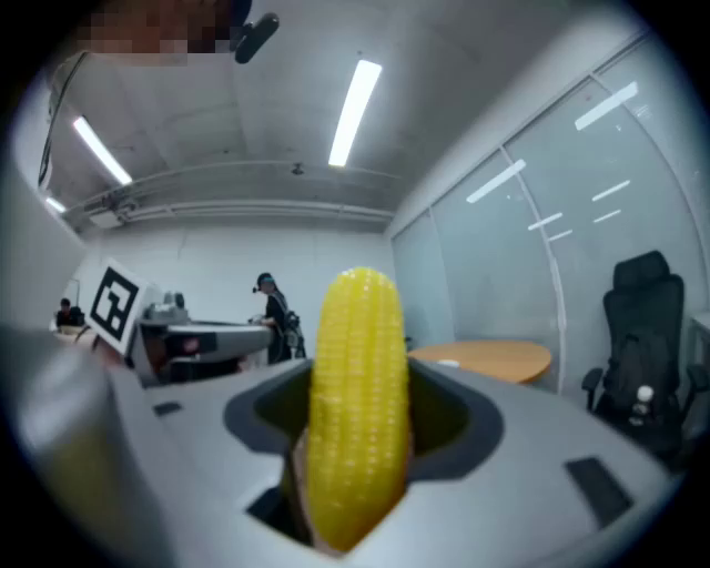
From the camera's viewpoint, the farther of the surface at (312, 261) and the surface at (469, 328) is the surface at (312, 261).
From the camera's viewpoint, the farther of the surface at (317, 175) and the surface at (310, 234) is the surface at (310, 234).
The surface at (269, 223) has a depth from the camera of 2.71m.
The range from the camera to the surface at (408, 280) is 2.54m.
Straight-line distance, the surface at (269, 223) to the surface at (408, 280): 2.60m.
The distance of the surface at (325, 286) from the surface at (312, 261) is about 0.50m.
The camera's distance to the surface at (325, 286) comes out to 2.75m.
